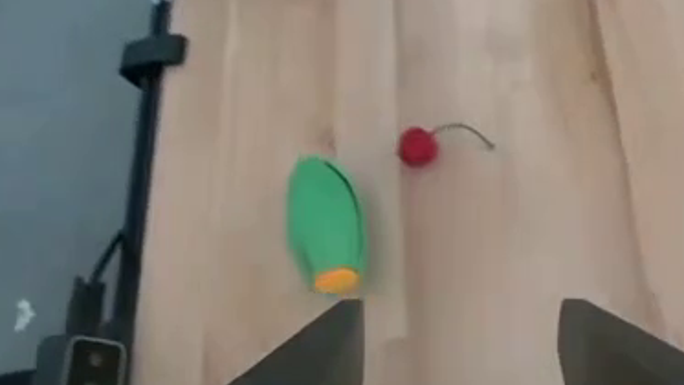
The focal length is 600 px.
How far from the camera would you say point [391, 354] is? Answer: 34.6 centimetres
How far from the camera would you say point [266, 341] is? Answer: 38.0 centimetres
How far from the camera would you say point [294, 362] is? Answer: 7.9 centimetres
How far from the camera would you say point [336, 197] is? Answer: 36.3 centimetres
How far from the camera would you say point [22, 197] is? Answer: 163.1 centimetres
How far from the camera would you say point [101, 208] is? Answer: 153.3 centimetres
